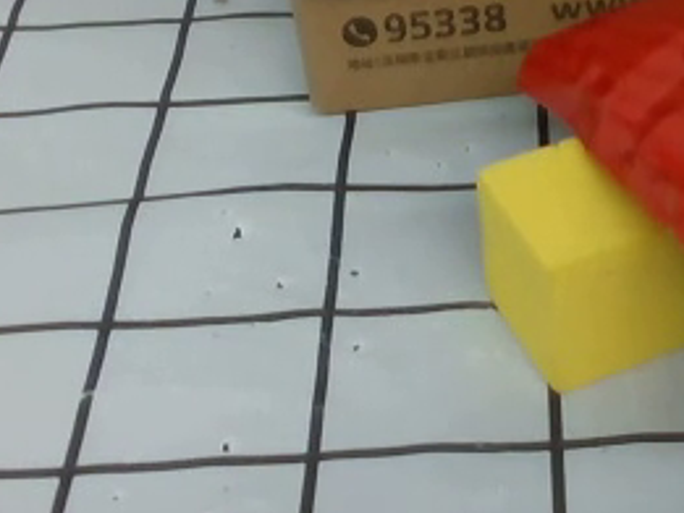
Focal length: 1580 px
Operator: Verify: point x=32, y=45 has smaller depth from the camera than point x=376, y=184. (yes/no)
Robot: no
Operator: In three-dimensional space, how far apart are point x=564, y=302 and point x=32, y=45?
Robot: 19 cm
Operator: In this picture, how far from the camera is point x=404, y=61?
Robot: 38 cm
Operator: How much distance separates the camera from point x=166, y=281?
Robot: 35 cm
